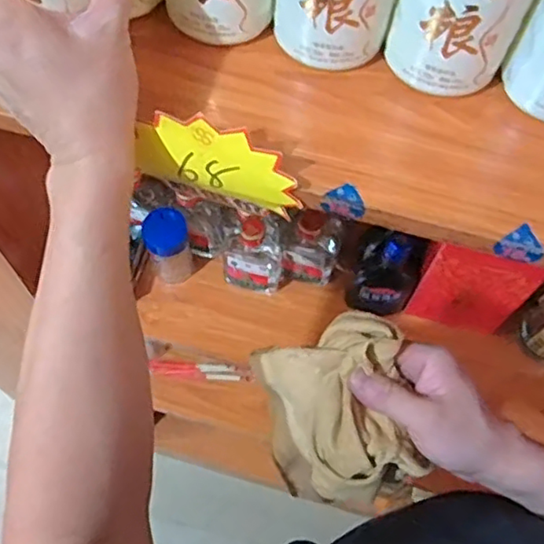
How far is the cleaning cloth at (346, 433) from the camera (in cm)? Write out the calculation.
Edges: (329, 323), (374, 510)
Physical size ≈ 13.7 cm
Size in pixels = √((374 - 329)² + (510 - 323)²) = 192 px
Focal length ≈ 610 px
Depth = focal length · physical size / size in pixels = 610 · 13.7 / 192 = 43.5 cm
